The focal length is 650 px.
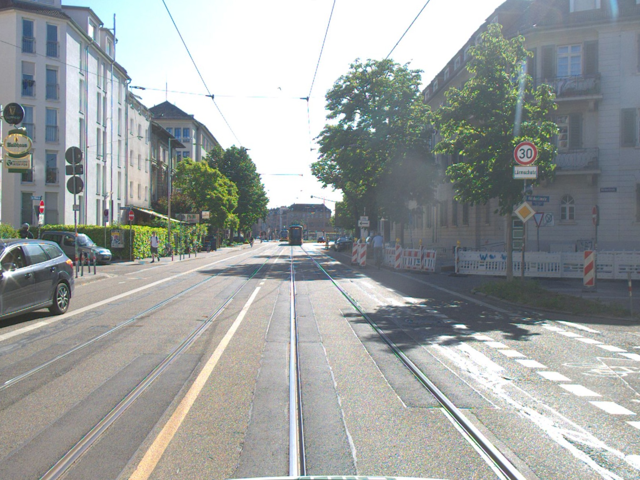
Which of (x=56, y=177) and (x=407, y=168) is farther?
(x=56, y=177)

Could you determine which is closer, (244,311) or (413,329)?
(413,329)

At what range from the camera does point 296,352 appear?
862 centimetres

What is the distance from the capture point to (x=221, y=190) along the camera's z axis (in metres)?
76.0

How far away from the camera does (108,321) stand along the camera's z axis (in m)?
11.8

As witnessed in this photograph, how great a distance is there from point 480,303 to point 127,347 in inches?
369

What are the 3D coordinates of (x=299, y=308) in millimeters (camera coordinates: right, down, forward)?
(-449, 1423, 14110)

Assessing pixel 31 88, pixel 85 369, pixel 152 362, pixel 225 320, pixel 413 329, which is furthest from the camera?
pixel 31 88

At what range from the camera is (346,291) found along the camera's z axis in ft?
61.4

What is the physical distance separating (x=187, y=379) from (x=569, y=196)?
92.6ft

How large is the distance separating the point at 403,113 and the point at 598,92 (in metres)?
10.1

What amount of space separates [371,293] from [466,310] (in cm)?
409

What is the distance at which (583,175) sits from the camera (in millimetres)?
31013

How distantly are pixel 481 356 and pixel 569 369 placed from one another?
3.65 ft

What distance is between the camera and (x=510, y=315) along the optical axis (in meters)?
13.4

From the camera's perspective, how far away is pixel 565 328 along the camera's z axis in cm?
1151

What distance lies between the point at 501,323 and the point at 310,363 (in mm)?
5323

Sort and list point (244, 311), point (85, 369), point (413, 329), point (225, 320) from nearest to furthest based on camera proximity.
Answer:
point (85, 369) < point (413, 329) < point (225, 320) < point (244, 311)

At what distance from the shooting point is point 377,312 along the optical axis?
529 inches

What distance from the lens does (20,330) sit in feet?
35.2

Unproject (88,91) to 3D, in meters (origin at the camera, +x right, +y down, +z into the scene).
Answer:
(-17.32, -10.59, 48.05)

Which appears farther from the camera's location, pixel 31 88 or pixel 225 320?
pixel 31 88

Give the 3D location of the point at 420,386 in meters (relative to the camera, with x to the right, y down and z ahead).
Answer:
(1.06, 1.48, 6.86)
